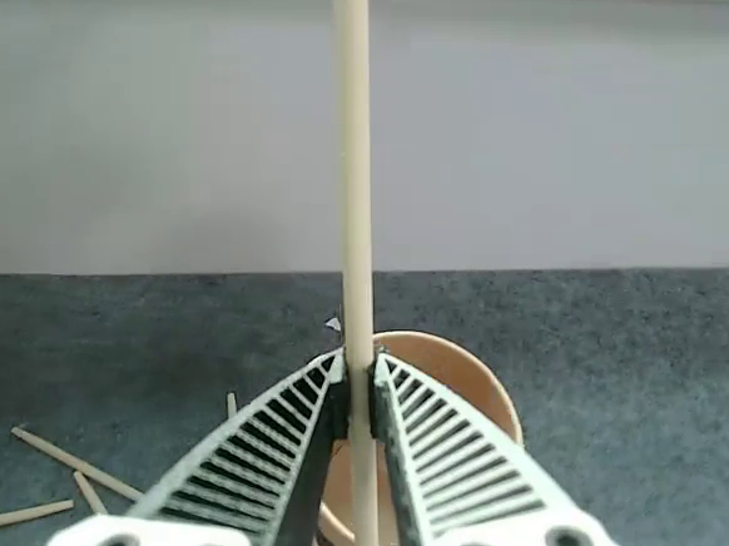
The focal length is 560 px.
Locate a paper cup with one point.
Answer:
[470, 383]

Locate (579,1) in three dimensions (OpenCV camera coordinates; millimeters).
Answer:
(111, -140, 295)

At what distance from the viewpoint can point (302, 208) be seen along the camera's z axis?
397 mm

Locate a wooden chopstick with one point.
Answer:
(350,172)

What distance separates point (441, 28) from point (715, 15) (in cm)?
15.2

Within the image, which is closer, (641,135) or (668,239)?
(641,135)

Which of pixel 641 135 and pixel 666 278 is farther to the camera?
pixel 666 278

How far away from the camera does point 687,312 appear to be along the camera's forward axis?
463mm

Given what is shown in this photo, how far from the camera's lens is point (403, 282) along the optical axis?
45.3cm

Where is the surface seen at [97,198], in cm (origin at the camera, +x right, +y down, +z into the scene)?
(-17.3, -4.8, 37.1)

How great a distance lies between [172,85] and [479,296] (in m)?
0.270

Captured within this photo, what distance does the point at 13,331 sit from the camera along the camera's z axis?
0.392 m

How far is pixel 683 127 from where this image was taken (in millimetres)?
373

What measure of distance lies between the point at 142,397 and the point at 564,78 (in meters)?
0.328

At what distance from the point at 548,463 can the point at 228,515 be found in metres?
0.329

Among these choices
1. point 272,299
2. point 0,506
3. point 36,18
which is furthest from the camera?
point 272,299

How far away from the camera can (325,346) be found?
408mm

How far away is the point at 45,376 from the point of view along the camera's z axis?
373 mm

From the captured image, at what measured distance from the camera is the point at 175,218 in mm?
393
